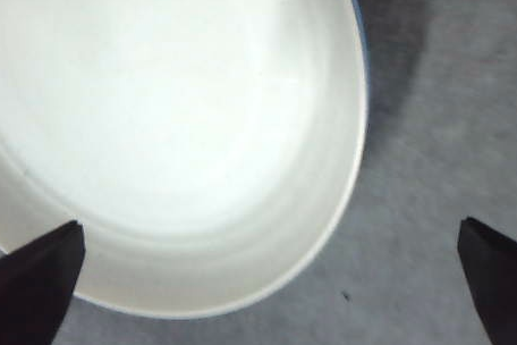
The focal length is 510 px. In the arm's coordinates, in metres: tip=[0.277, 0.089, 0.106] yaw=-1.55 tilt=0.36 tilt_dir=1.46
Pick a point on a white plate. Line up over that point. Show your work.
White plate: at (127, 69)
Where the gripper would land: (335, 146)
Error right in the picture ≈ -0.094 m
Error up in the picture ≈ 0.015 m
Picture right, in the arm's axes = (cos(yaw), sin(yaw)) = (cos(-1.55), sin(-1.55)) = (0.021, -1.000)
Picture up, in the arm's axes = (-sin(yaw), cos(yaw)) = (1.000, 0.021)
Move = error right × picture right + error up × picture up = -0.094 × (0.021, -1.000) + 0.015 × (1.000, 0.021) = (0.013, 0.094) m
Goal = tip + move = (0.277, 0.089) + (0.013, 0.094) = (0.290, 0.183) m
Length of the move = √(0.013² + 0.094²) = 0.095 m
Lined up already (within 0.02 m)? 0.095 ≥ 0.02, so no
